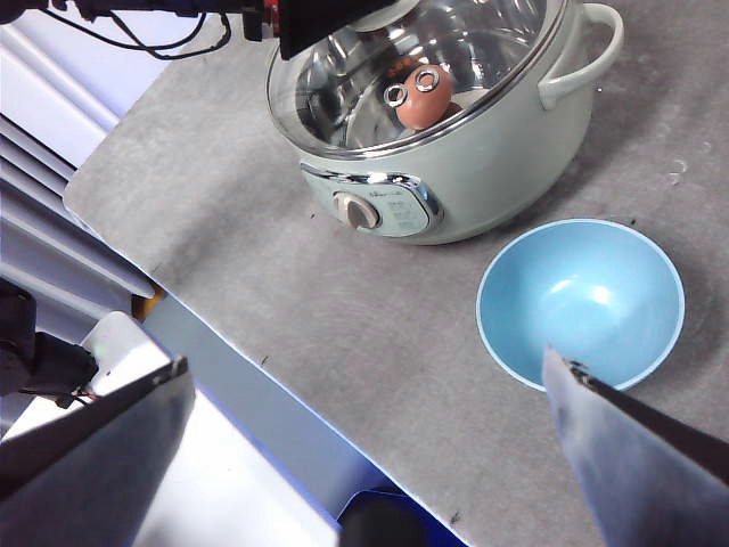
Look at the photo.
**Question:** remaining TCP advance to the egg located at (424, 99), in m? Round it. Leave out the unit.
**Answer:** 0.33

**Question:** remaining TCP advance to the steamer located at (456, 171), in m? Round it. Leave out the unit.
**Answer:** 0.23

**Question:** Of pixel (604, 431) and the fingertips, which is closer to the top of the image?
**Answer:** the fingertips

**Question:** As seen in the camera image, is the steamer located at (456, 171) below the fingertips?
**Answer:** no

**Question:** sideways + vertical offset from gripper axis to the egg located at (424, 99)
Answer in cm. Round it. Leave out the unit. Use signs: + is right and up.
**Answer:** 4, 5

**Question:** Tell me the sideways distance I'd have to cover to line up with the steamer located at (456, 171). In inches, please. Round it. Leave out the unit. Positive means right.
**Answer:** 2

